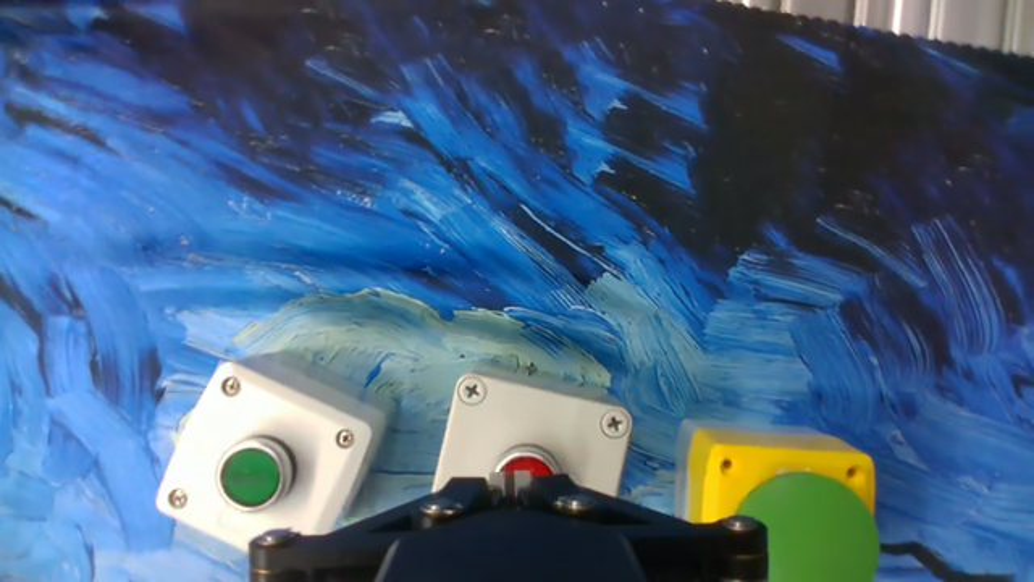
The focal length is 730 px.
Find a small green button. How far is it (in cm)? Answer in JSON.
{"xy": [249, 477], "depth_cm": 28.7}
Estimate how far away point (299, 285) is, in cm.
36.9
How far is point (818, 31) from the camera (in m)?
0.373
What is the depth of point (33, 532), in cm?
36.8
